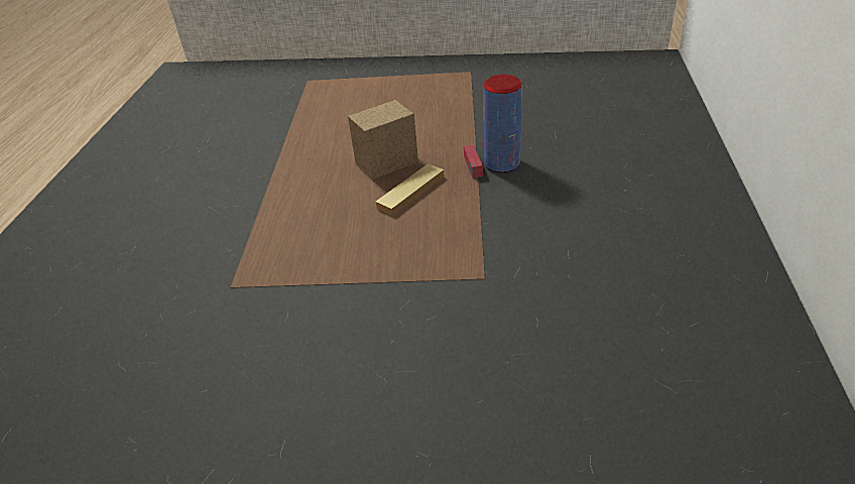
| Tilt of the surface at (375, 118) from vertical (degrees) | 90 |
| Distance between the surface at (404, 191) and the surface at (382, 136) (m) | 0.087 |
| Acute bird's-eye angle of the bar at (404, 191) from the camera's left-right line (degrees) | 51 |
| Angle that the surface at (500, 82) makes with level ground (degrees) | 0 |
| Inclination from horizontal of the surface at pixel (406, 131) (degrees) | 90 |
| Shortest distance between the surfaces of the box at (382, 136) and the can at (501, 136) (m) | 0.100 |
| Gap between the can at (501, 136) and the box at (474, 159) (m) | 0.009 |
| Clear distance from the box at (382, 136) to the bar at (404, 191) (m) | 0.029 |
